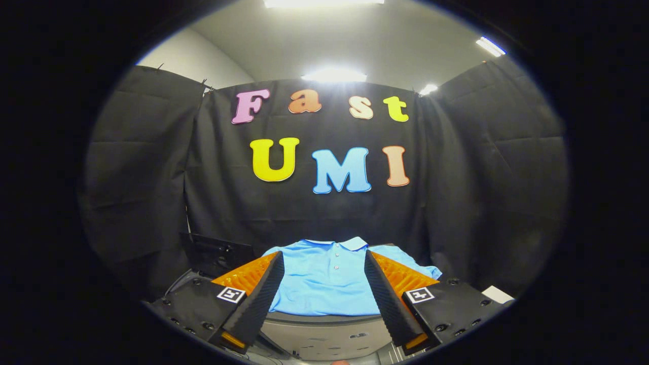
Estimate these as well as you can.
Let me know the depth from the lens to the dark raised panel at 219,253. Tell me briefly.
431 mm or so.

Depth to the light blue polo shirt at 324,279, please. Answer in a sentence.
I'd say 282 mm.

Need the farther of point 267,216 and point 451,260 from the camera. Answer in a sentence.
Point 267,216, it's more distant.

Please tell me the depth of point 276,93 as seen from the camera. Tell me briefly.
1005 mm or so.

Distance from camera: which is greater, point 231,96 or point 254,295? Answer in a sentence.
It would be point 231,96.

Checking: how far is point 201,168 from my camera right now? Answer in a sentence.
It's 861 mm away.

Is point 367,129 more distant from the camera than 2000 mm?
No

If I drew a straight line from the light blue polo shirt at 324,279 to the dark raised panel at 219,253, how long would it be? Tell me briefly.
397 mm or so.

